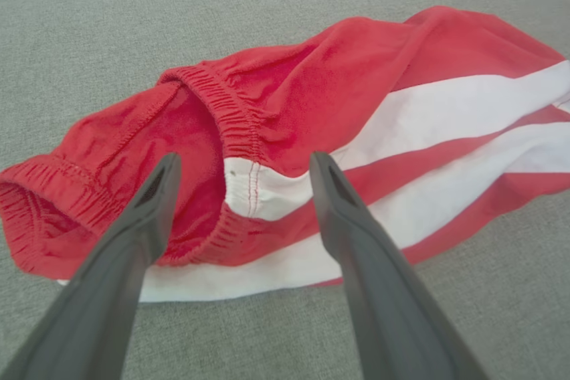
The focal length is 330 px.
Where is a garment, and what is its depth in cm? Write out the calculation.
Location: (433, 98)
Edges: (265, 48), (331, 280)
Span in pixels = sqrt((331 - 265)**2 + (280 - 48)**2) = 241 px
Physical span ~ 13.0 cm
Depth = focal length * physical span / span in pixels = 330 * 13.0 / 241 = 17.8 cm
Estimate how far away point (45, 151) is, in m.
0.197
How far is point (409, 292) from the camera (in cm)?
6.3
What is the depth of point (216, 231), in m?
0.137
